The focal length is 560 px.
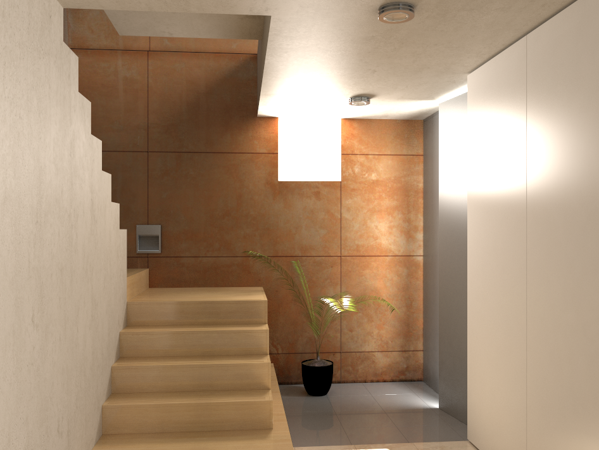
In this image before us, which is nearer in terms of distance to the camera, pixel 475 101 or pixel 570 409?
pixel 570 409

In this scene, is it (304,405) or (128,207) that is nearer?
(304,405)

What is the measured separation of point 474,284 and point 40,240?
8.65ft

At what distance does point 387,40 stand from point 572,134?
44.6 inches

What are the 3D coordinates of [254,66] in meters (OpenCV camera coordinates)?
(-0.43, -1.49, 5.29)

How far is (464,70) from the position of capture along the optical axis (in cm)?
376

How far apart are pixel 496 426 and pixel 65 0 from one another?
10.8 ft

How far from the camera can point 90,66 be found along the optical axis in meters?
5.13

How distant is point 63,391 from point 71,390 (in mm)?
146

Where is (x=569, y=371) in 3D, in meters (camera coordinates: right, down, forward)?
(1.26, 0.69, 2.63)

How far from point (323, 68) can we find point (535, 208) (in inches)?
64.2

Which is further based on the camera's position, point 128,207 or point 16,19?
point 128,207

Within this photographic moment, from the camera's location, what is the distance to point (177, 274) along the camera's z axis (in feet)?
17.1

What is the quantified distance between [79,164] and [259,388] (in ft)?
6.12

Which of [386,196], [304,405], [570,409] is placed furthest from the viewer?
[386,196]

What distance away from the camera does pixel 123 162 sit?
5.16 m

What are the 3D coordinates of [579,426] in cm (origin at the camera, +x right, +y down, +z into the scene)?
(127, 91, 256)

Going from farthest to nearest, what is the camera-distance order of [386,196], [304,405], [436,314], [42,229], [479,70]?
[386,196]
[436,314]
[304,405]
[479,70]
[42,229]

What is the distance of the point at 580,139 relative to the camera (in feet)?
8.38

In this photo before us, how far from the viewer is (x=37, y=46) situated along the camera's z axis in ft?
7.73

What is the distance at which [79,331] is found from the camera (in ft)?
9.69

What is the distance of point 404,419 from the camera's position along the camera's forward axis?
4321 millimetres

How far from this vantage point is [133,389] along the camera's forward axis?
3.69 meters
